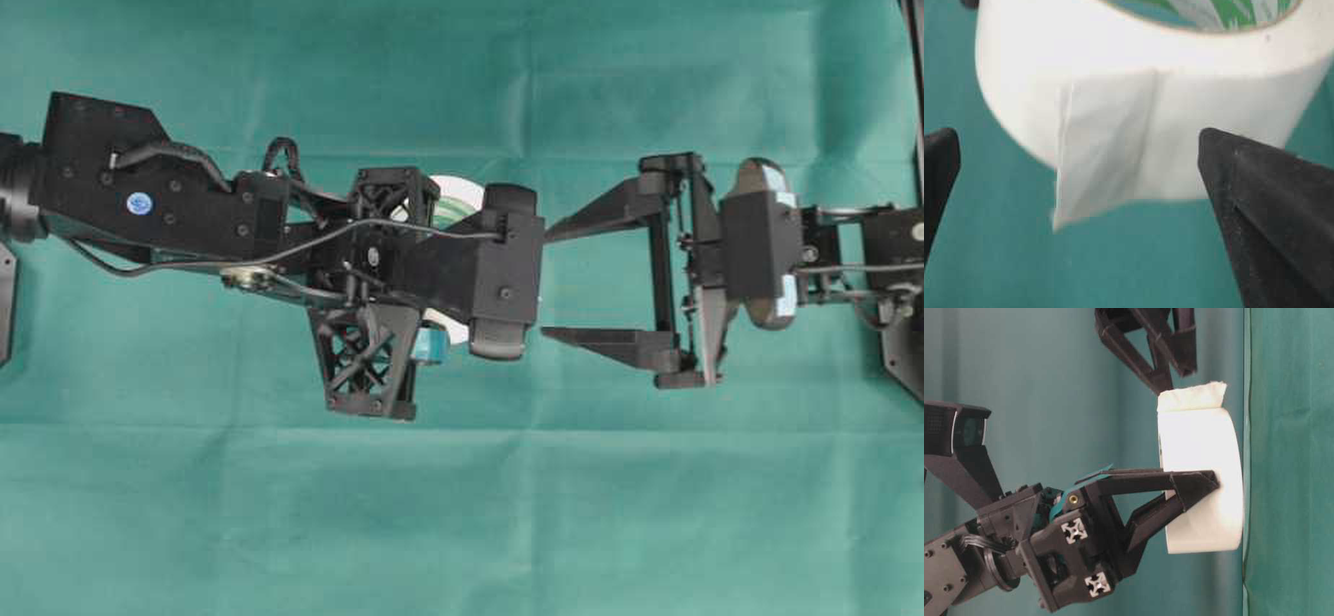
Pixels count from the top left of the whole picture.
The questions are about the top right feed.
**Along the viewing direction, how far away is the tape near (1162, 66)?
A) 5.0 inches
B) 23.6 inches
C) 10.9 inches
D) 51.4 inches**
A

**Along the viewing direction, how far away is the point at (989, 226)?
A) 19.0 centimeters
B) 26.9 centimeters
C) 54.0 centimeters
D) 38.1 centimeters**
D

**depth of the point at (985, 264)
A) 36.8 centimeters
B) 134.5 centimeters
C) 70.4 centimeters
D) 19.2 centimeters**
A

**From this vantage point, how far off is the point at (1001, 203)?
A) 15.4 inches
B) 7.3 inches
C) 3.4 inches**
A

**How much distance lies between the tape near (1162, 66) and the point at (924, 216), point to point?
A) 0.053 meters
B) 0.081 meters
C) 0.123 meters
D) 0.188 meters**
A

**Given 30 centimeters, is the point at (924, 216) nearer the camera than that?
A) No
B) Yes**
B

